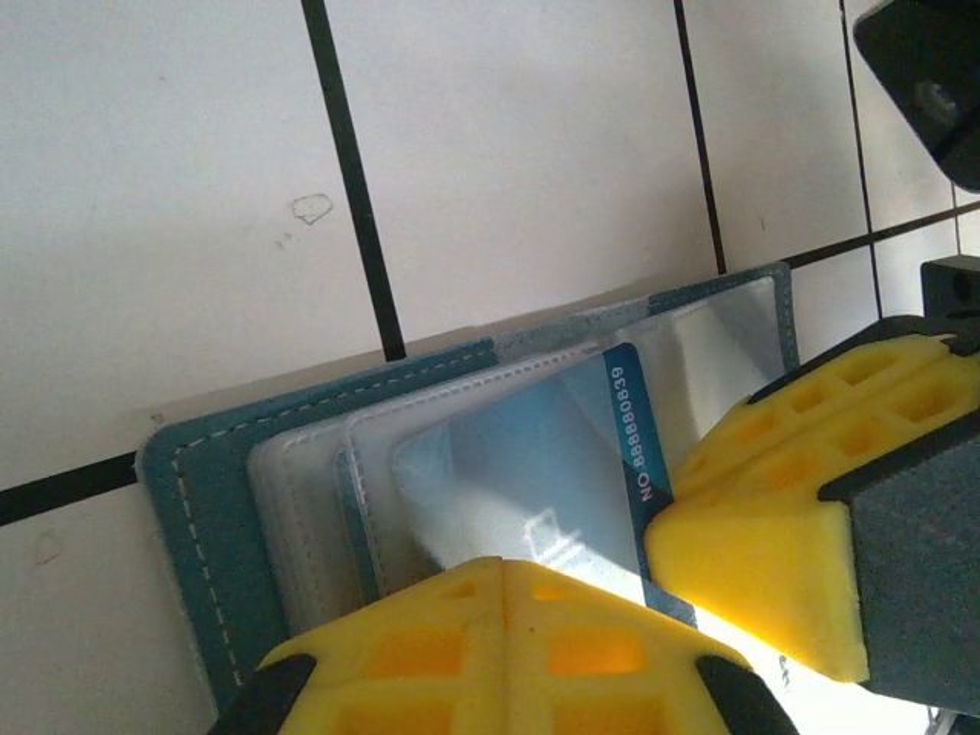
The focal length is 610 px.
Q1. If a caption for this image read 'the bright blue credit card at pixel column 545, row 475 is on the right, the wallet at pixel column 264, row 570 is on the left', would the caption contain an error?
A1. no

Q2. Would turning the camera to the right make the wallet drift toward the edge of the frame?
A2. yes

